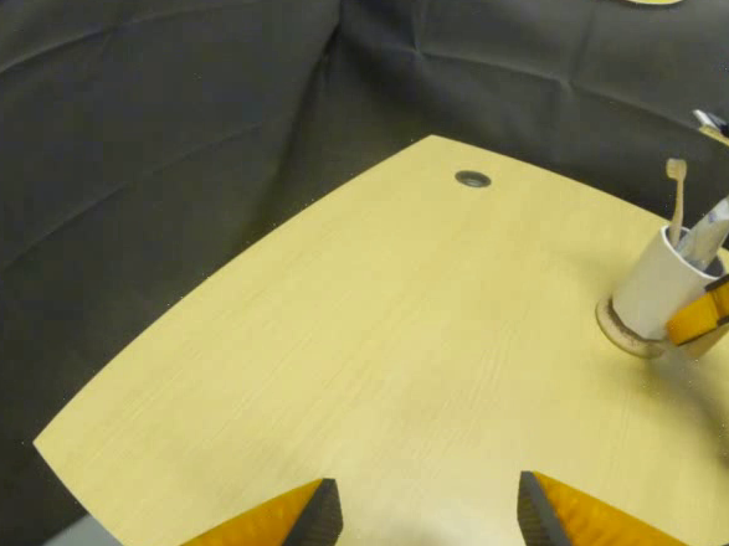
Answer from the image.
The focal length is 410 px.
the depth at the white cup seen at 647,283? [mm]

approx. 342 mm

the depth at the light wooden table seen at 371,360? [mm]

approx. 366 mm

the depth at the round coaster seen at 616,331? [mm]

approx. 392 mm

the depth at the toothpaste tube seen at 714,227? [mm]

approx. 267 mm

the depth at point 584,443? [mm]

approx. 305 mm

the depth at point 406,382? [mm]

approx. 349 mm

